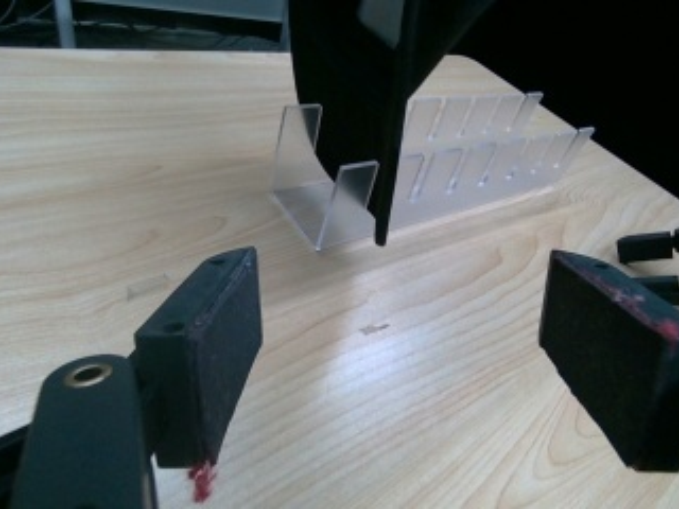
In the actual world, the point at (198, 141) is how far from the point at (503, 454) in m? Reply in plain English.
Close to 0.296 m.
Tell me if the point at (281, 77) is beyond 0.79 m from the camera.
no
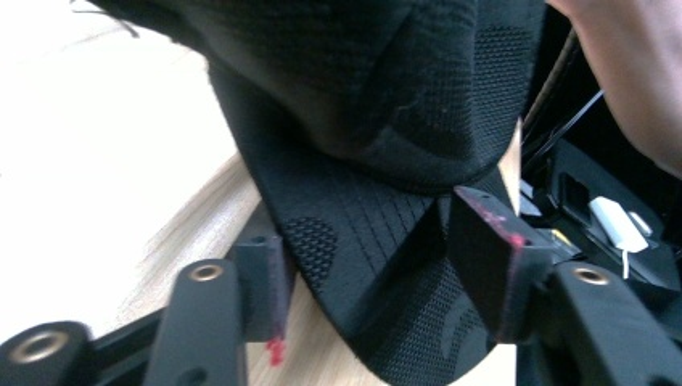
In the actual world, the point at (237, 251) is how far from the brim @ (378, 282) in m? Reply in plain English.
Close to 0.059 m.
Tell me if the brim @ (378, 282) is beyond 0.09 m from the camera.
yes
